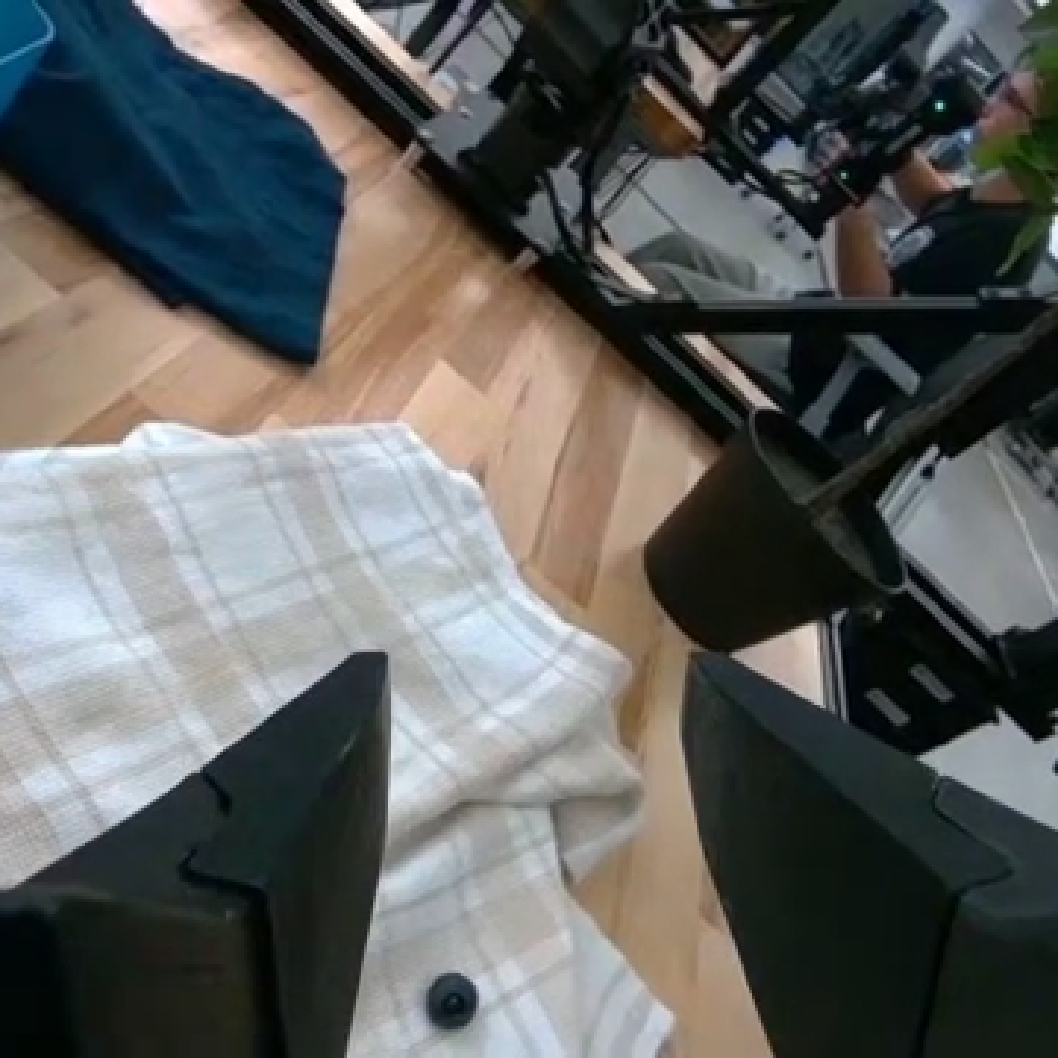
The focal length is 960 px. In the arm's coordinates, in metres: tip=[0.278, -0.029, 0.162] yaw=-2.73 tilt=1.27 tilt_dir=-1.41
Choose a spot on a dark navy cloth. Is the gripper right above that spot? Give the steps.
Dark navy cloth: pixel (163, 157)
Where the gripper would land: below the picture
Gap right in the picture ≈ -0.073 m
Gap up in the picture ≈ 0.370 m
Picture right, in the arm's axes = (cos(yaw), sin(yaw)) = (cos(-2.73), sin(-2.73)) = (-0.916, -0.400)
Picture up, in the arm's axes = (-sin(yaw), cos(yaw)) = (0.400, -0.916)
Move = gap right × picture right + gap up × picture up = -0.073 × (-0.916, -0.400) + 0.370 × (0.400, -0.916) = (0.215, -0.310) m
New position = tip + move = (0.278, -0.029) + (0.215, -0.310) = (0.493, -0.339) m
Length of the move = √(0.215² + (-0.310)²) = 0.377 m
Lined up (within 0.02 m)? 0.377 ≥ 0.02, so no
